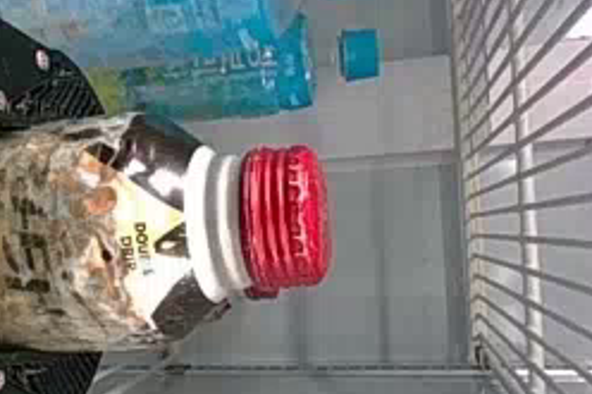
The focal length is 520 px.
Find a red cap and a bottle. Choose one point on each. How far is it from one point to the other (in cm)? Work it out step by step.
Red cap: at (285, 208), depth ≈ 11.6 cm
Bottle: at (68, 235), depth ≈ 11.5 cm
Gap across the image ≈ 4.9 cm
Depth gap = 11.6 − 11.5 = 0.1 cm
Total distance = √(gap across the image² + depth gap²) = √(4.9² + 0.1²) = 4.9 cm
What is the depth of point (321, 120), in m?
0.48
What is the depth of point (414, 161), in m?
0.47
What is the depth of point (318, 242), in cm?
12.0
